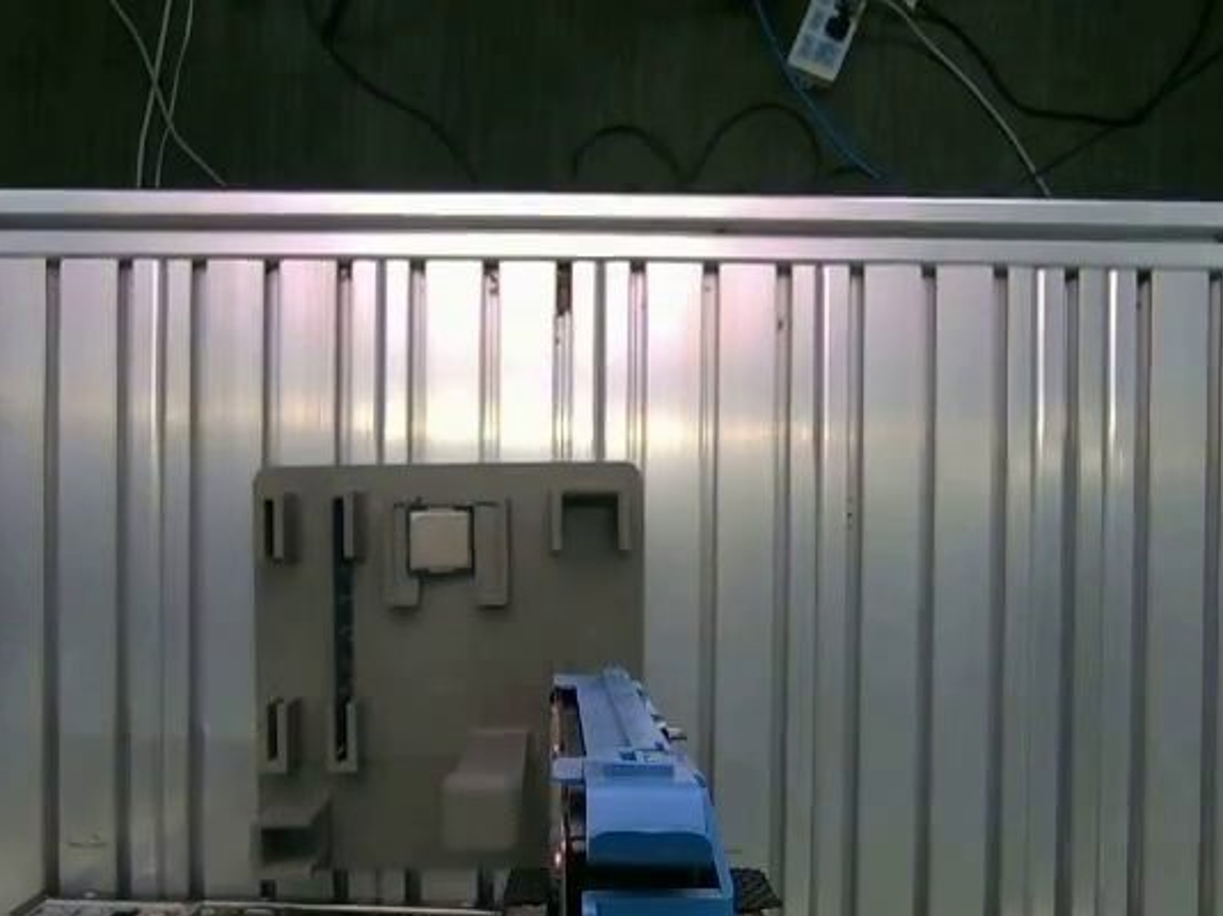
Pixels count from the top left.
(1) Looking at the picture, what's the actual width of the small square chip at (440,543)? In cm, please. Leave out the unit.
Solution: 3.2
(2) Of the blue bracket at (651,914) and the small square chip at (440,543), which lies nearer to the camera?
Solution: blue bracket
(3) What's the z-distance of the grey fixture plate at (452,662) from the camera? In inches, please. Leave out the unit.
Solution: 19.3
